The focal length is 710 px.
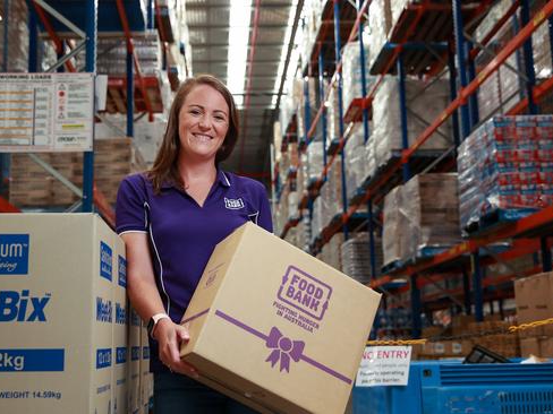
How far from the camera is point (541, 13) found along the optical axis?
5083 millimetres

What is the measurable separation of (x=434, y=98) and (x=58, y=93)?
5.34 metres

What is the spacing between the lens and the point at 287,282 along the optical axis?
1756 millimetres

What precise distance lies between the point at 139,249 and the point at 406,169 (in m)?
6.73

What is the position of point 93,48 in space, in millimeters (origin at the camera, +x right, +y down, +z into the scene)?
(-1266, -1102, 4889)

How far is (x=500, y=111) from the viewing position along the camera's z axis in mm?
7224

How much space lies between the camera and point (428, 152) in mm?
8111

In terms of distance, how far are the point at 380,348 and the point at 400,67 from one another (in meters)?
6.35

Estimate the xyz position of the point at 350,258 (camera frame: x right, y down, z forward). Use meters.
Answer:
(1.11, 0.77, 10.73)

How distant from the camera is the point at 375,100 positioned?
9.13 metres

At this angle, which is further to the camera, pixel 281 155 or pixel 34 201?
pixel 281 155

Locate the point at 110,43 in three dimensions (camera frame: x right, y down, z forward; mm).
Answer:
(-2187, -2157, 9314)

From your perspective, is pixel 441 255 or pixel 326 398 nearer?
pixel 326 398

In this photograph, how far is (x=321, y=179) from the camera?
45.7 ft

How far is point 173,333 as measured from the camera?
5.53 ft

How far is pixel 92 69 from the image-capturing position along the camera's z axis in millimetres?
4741

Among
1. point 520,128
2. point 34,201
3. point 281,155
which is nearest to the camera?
point 520,128

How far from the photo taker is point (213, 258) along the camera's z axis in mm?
1892

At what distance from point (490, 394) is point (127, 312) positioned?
52.3 inches

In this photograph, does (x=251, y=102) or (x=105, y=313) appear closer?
(x=105, y=313)

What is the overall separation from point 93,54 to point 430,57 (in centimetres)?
551

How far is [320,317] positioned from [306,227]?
1403cm

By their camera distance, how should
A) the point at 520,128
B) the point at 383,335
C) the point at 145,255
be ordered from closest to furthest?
the point at 145,255, the point at 520,128, the point at 383,335
